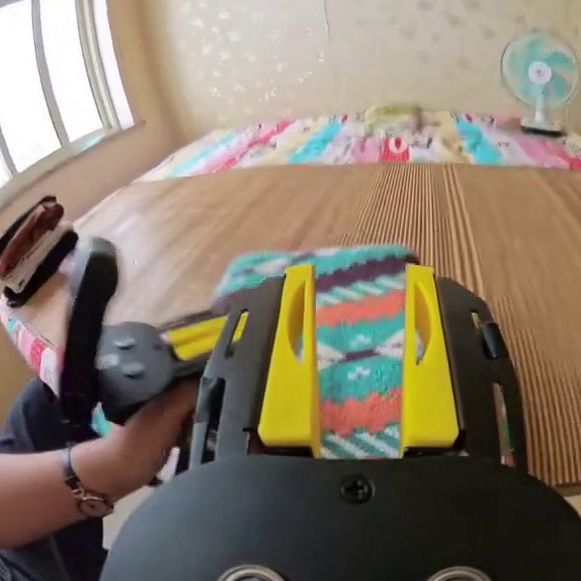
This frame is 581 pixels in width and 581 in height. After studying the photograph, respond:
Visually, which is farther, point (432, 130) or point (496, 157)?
point (432, 130)

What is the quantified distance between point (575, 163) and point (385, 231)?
2.671 ft

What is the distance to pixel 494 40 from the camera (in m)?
0.76

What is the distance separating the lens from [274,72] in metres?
1.40

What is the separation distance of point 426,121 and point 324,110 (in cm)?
65.1

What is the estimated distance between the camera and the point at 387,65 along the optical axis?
3.682 ft

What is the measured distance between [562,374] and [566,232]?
353 mm

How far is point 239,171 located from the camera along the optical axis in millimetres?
1029

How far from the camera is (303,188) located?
77.1 cm

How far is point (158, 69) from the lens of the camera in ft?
5.35

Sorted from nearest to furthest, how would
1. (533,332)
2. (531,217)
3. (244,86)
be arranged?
(533,332), (531,217), (244,86)

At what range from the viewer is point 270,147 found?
1.21 metres

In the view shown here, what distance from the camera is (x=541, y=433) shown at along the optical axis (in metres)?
0.19

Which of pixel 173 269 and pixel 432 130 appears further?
pixel 432 130

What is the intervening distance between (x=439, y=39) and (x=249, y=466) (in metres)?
1.71

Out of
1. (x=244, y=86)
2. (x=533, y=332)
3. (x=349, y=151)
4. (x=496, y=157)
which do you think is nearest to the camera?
(x=533, y=332)

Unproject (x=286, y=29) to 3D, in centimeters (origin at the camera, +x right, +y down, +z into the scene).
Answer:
(-11.9, -147.4, 118.3)

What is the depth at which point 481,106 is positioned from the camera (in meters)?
1.04

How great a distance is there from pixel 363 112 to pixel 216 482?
1.74 meters

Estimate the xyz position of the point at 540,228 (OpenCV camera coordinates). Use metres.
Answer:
(0.500, -0.123, 0.401)

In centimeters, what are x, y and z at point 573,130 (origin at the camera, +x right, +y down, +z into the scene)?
(145.2, -86.4, 79.3)

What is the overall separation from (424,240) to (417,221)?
0.232 ft

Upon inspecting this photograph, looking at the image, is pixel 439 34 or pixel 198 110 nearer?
pixel 439 34
